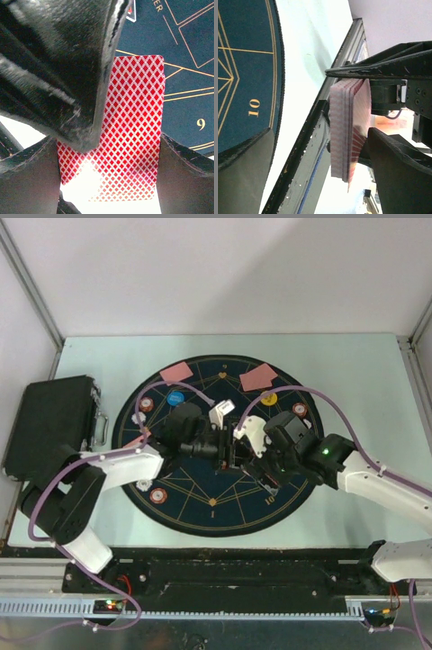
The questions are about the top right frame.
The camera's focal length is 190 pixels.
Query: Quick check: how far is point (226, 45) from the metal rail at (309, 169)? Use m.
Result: roughly 0.270m
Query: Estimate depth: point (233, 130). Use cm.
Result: roughly 21.8cm
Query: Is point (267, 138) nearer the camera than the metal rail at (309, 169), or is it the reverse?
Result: point (267, 138)
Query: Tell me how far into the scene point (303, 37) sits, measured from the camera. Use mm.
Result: roughly 350mm
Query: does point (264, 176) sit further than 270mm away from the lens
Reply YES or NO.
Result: NO
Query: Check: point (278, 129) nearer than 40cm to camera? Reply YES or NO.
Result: YES
